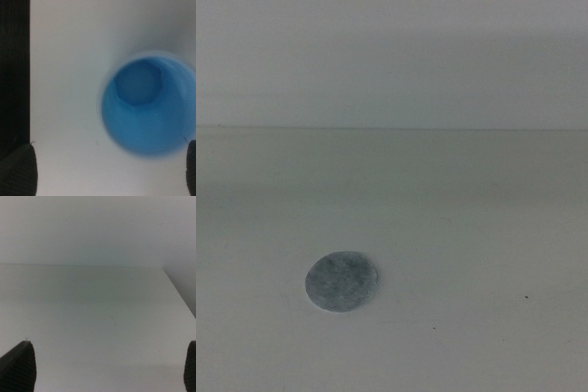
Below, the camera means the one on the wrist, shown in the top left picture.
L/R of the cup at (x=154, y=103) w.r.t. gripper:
right
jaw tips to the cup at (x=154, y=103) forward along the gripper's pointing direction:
108 millimetres
